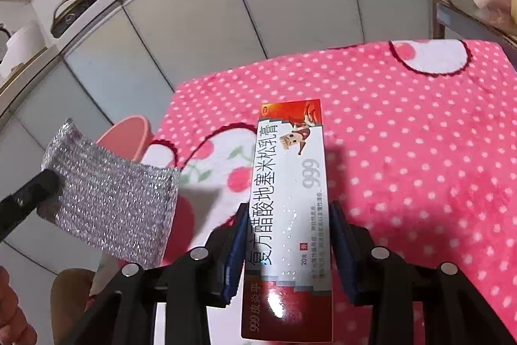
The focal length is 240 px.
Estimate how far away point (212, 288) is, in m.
0.064
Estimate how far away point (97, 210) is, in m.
0.131
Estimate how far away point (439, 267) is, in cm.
6.4
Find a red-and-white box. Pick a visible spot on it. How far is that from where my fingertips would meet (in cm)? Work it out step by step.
Where the fingertips would meet: pixel (290, 212), depth ≈ 12.9 cm
Red-and-white box: pixel (287, 292), depth ≈ 8.6 cm
Ahead = object depth − fingertip depth = 8.6 − 12.9 = -4.3 cm
Right of the fingertips ≈ -0.2 cm
Down from the fingertips ≈ 2.4 cm
Total distance = √(ahead² + right² + down²) = √((-4.3)² + (-0.2)² + 2.4²) = 4.9 cm
